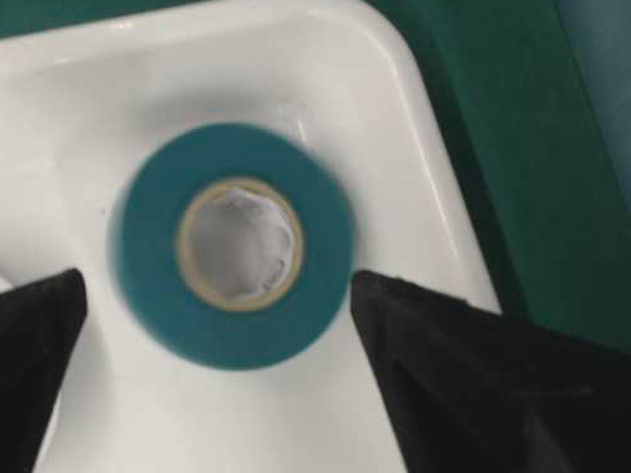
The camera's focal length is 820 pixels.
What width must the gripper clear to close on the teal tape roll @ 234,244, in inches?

It measures about 2.8 in.

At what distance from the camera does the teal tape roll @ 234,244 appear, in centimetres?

Somewhere near 25.7 cm.

